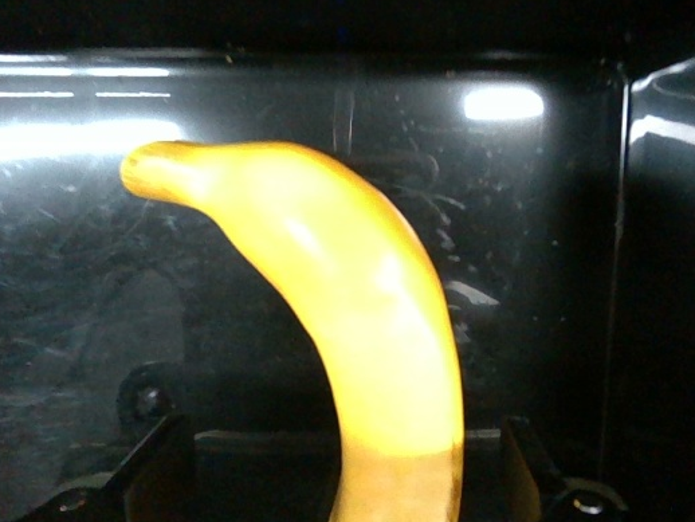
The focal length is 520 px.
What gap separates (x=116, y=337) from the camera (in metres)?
0.170

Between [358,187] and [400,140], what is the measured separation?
0.033m

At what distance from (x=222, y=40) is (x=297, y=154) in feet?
0.147

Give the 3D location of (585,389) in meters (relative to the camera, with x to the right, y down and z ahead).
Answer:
(0.079, 0.043, 0.167)

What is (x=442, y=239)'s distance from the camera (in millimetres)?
161

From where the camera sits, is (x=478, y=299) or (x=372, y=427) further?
(x=478, y=299)

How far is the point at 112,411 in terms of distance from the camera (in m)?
0.174

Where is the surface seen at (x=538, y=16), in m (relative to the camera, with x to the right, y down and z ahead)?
(0.048, -0.061, 0.125)

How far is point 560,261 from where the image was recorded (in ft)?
0.528

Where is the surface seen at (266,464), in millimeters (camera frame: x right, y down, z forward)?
(-27, 68, 175)

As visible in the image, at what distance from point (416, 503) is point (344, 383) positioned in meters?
0.035

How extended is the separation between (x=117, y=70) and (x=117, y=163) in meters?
0.027

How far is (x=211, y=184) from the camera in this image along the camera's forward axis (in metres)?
0.138

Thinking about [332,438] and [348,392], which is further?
[332,438]

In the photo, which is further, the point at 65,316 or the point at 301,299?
the point at 65,316

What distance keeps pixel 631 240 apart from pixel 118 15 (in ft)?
0.513

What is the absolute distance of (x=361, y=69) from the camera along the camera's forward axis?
0.154 metres

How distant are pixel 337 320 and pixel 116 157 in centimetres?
8.8

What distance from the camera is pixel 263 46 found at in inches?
5.96

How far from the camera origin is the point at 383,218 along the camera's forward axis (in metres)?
0.129

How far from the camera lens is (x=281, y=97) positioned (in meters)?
0.156
